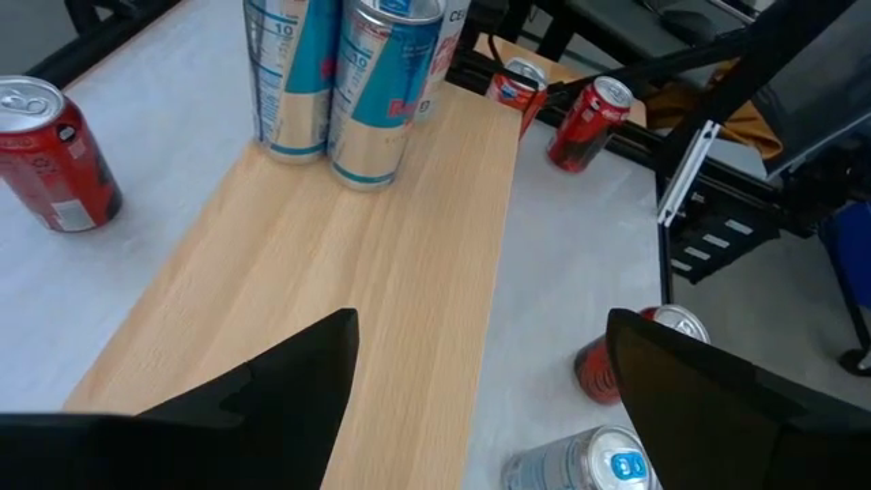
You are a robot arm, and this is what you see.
> Counting pixel columns from the left edge, does the red can at (603, 104) come before the middle column?
no
> If a horizontal line swept up the image from its bottom edge, which would it touch first, the silver can at (596, 460) or the red can at (603, 104)?
the silver can
> If someone looked at this image through the back of the sheet, on which side of the blue-and-silver can at (385, 40) would they see the silver can at (596, 460), left or right?
left
> If the red can at (603, 104) is dragged toward the blue-and-silver can at (385, 40), which side of the red can at (603, 104) leads, left or right?
left
> Suppose you skip the red can at (603, 104) except when it is nearer the camera than the silver can at (596, 460). Do you skip the red can at (603, 104)?
yes
> Sorting objects by depth in ascending order, with depth measured from the camera, which comes last, the blue-and-silver can at (385, 40) or the red can at (603, 104)?
the red can
